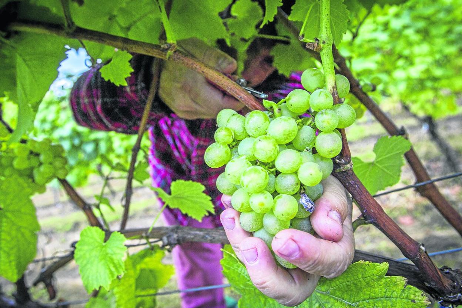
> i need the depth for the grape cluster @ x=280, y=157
approximately 31.5 cm
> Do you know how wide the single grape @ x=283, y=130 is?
approximately 1.6 cm
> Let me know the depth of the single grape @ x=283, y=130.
approximately 31.4 cm
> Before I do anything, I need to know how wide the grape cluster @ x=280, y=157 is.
approximately 7.5 cm
